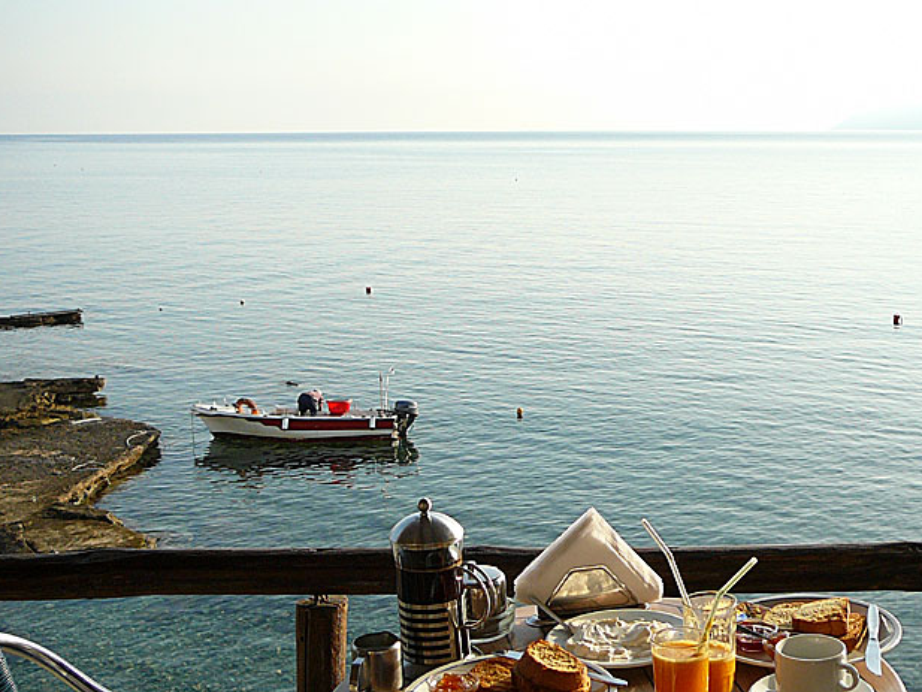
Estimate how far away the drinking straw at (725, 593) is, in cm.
180.2
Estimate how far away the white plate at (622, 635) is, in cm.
228.5
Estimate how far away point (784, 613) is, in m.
2.234
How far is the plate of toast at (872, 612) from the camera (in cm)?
216.2
